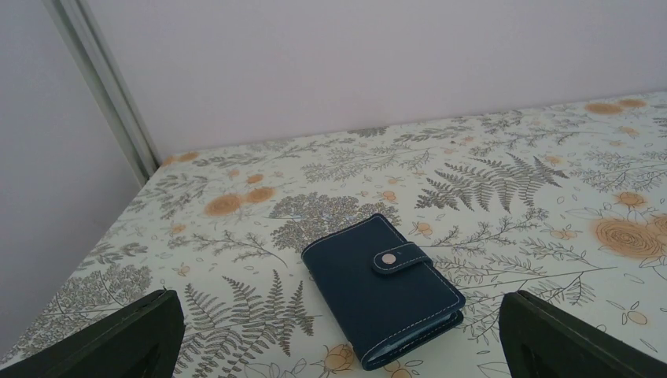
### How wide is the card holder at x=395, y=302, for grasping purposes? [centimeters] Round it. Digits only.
8

